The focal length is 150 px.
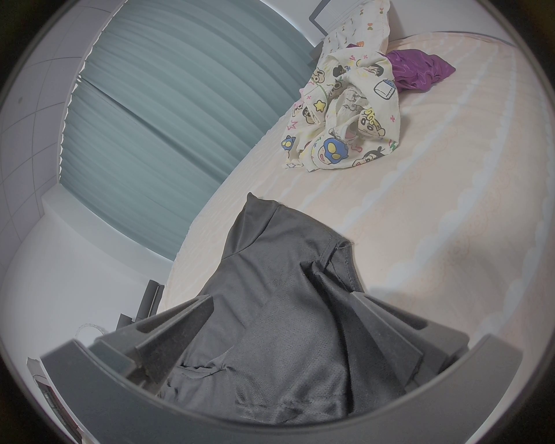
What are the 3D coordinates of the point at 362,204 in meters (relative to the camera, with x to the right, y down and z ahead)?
(0.093, -0.019, 0.150)

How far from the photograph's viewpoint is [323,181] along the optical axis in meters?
0.22

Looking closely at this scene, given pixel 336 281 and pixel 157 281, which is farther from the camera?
pixel 157 281

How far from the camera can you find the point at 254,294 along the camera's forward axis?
0.19 m

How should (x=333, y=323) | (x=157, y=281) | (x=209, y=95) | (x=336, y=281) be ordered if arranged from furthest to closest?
(x=157, y=281) → (x=209, y=95) → (x=336, y=281) → (x=333, y=323)

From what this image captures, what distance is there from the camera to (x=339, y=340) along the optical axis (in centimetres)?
8.9

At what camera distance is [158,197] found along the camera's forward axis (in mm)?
1512

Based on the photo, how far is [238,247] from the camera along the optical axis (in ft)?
0.96

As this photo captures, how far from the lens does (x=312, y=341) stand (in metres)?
0.10

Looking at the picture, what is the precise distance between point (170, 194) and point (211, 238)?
1.49m

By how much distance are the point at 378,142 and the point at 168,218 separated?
7.275 ft

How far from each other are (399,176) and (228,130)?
1.54m

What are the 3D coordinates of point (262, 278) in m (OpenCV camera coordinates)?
(-0.020, 0.077, 0.197)

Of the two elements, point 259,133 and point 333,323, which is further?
point 259,133

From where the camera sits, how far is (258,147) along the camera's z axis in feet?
2.78

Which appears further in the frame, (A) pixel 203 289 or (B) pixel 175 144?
(B) pixel 175 144

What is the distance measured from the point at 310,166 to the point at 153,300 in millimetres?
2523

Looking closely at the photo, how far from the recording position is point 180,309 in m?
0.06

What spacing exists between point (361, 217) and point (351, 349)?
4.72 inches

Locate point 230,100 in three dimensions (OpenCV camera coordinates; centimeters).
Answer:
(-43.1, -112.3, 111.9)

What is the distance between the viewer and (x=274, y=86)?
3.689ft

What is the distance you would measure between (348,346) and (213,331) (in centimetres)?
22.7

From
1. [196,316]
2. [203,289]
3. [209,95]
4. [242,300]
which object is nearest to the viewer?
[196,316]
